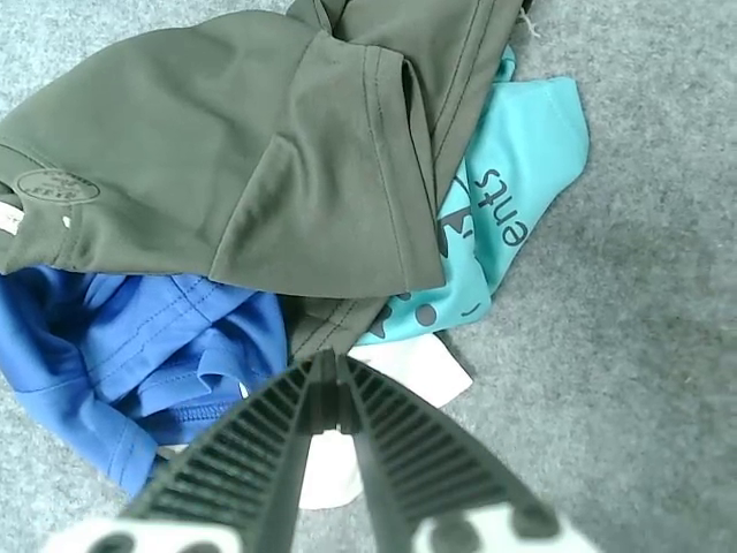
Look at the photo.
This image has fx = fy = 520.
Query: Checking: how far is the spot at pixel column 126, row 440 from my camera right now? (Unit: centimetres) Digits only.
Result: 21.9
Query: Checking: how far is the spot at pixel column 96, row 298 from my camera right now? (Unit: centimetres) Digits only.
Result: 24.1
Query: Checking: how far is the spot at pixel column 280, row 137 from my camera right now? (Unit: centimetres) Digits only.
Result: 24.7
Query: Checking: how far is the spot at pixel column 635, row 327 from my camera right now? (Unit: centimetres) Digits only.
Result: 26.7
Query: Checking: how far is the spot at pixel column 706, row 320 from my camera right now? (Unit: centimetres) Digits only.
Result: 26.3
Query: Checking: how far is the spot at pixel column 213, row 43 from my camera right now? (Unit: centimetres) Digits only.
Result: 26.2
